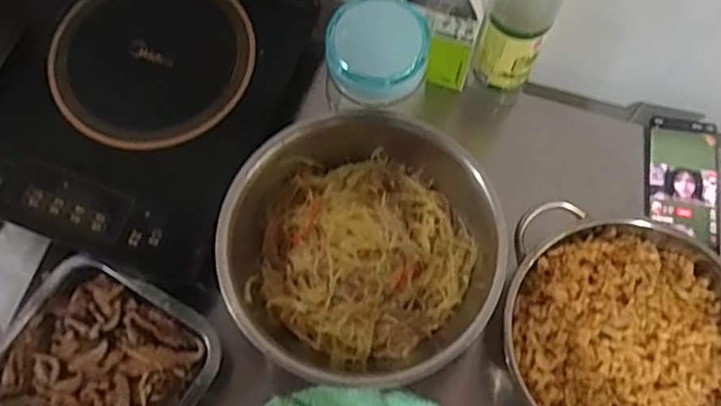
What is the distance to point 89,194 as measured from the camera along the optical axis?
0.609 metres

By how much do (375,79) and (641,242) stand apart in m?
0.298

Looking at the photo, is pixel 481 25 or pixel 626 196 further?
pixel 626 196

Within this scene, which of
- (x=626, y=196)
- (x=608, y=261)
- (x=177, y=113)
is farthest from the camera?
(x=626, y=196)

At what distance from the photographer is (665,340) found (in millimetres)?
537

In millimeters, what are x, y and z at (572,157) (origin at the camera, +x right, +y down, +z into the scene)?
(261, -55, 770)

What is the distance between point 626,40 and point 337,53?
30.3 centimetres

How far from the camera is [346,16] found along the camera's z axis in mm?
590

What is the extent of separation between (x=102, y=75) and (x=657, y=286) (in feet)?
1.908

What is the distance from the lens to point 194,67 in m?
0.665

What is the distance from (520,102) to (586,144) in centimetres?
9.4

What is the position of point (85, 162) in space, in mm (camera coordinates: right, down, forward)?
(-270, -39, 619)

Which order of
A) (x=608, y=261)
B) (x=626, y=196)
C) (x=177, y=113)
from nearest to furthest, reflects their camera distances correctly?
(x=608, y=261) < (x=177, y=113) < (x=626, y=196)

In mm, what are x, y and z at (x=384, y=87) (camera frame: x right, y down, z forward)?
(23, -108, 587)

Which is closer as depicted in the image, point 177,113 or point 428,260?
point 428,260

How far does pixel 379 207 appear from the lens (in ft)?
1.954

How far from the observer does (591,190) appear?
76.9cm

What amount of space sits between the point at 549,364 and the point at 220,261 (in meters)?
0.305

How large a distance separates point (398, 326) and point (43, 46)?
1.554ft

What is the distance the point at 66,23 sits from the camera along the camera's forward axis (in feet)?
2.224

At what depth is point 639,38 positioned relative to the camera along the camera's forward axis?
0.641 m

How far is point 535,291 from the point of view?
1.922ft
